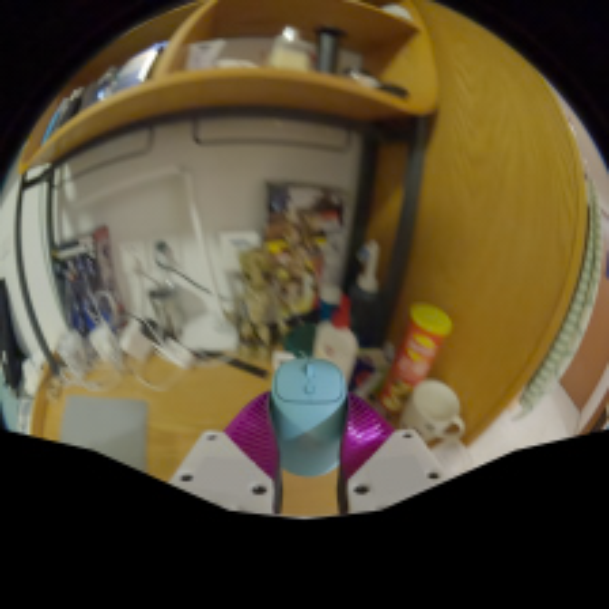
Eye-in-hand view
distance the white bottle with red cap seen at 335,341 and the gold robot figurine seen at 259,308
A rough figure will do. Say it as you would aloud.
One hundred ninety-seven millimetres.
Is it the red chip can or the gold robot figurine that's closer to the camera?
The red chip can.
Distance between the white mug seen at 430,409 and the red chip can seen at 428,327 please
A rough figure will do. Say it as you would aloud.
One hundred seventy-three millimetres.
